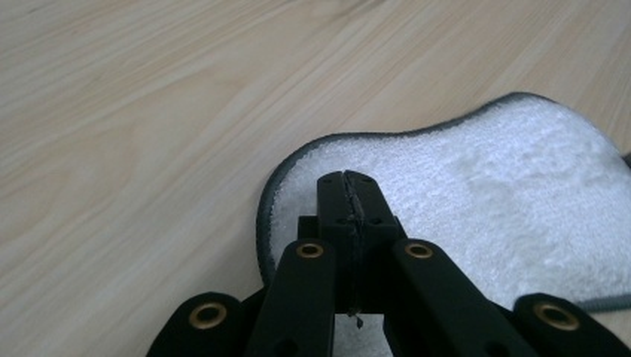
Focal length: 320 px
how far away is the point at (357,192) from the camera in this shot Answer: Roughly 93 millimetres.
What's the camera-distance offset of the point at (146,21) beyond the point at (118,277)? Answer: 53 millimetres more distance.
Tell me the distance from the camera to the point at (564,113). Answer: Roughly 171 millimetres.
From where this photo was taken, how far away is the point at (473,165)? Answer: It's roughly 148 millimetres from the lens.
